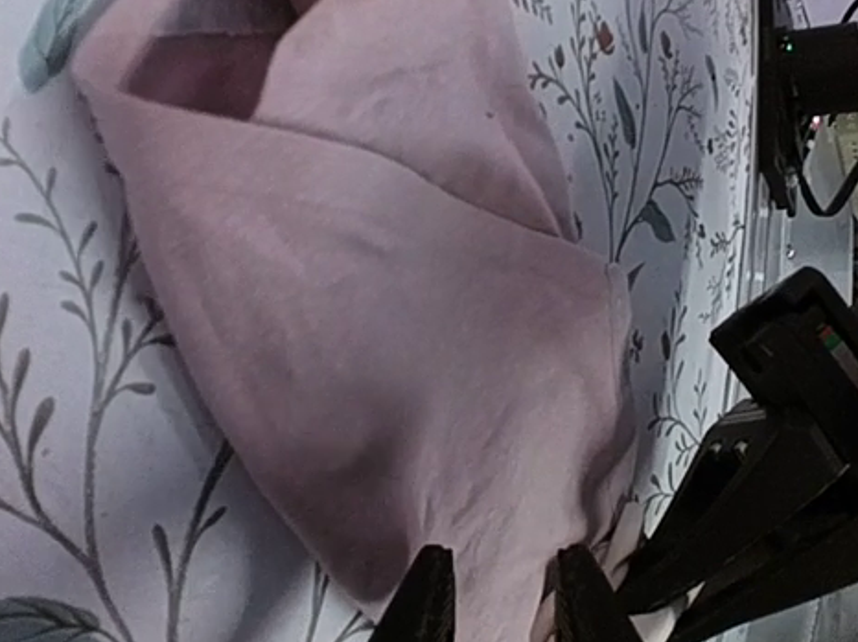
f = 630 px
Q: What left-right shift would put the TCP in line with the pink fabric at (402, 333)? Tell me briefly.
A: Laterally, the pink fabric at (402, 333) lies away from the gripper tips by 17 millimetres left.
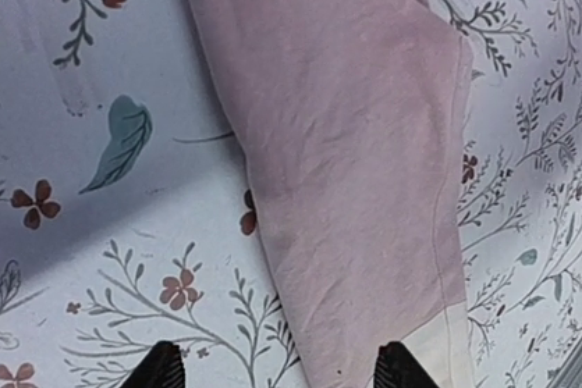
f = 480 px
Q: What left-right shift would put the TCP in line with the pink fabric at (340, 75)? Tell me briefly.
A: Laterally, the pink fabric at (340, 75) lies away from the gripper tips by 18 millimetres right.
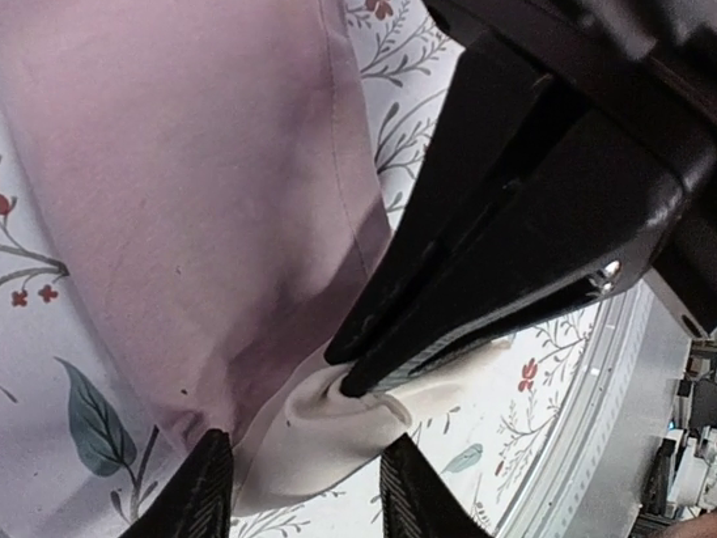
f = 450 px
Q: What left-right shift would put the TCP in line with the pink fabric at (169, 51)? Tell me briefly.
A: Laterally, the pink fabric at (169, 51) lies away from the gripper tips by 34 millimetres left.
